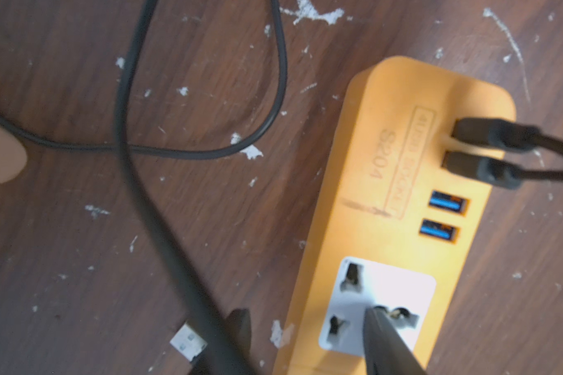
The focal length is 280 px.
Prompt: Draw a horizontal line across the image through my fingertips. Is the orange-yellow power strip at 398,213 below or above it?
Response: above

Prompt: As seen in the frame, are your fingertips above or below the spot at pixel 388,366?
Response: above

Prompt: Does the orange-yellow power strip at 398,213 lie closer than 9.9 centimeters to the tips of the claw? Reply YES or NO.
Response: YES

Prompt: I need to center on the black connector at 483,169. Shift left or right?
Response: right

